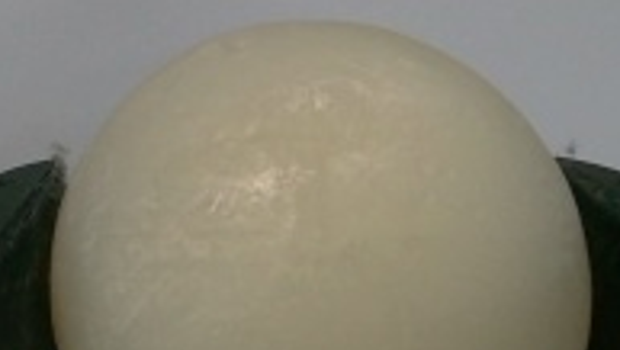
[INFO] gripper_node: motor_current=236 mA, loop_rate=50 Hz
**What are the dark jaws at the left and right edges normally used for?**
Gripping and holding objects

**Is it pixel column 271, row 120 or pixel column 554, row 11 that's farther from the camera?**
It's pixel column 554, row 11.

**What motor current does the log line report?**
The log line reports a motor current of 236 mA.

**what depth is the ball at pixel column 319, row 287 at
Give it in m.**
0.073 m from the camera.

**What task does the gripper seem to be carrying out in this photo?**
Grasping a round object

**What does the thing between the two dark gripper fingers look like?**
A smooth, cream-coloured ball

